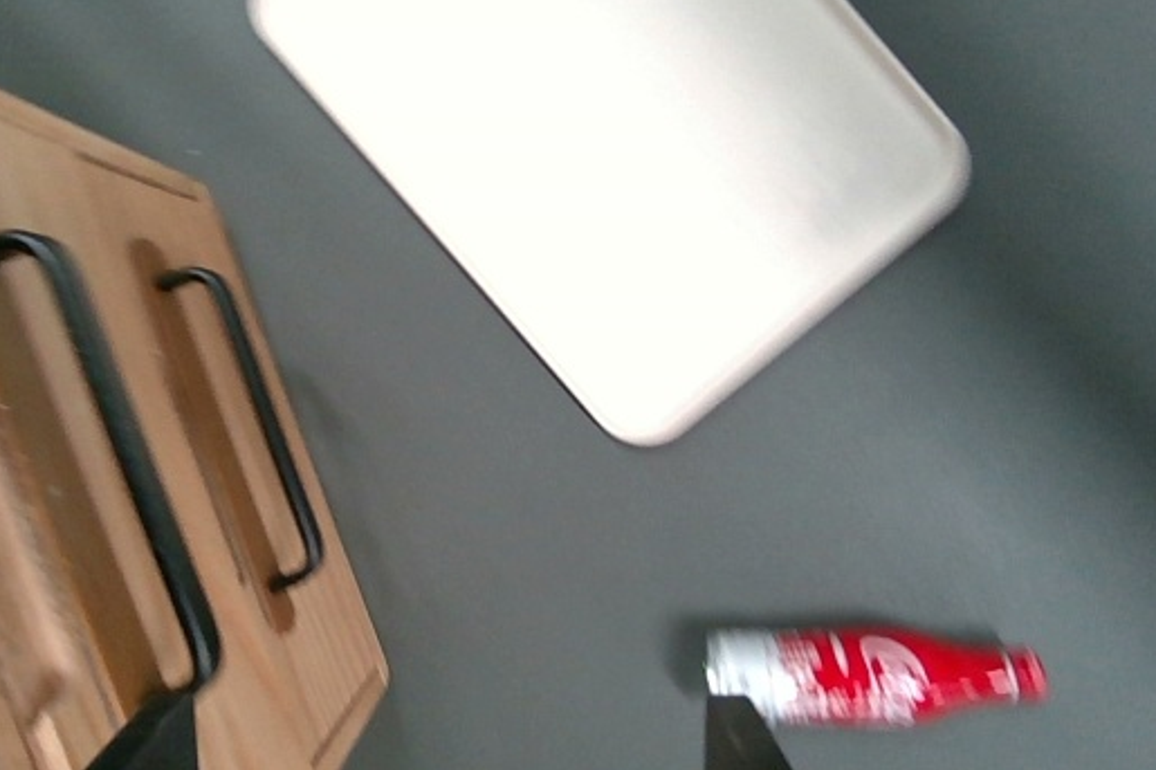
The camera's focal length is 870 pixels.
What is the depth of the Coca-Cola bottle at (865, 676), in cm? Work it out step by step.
Physical size ≈ 19.5 cm
Edges: (708, 676), (1044, 676)
Apparent size = 1044 - 708 = 336 px
Distance = focal length · physical size / apparent size = 870 · 19.5 / 336 = 50.5 cm
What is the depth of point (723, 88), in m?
0.521
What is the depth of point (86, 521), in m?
0.293
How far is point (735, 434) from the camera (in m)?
0.539
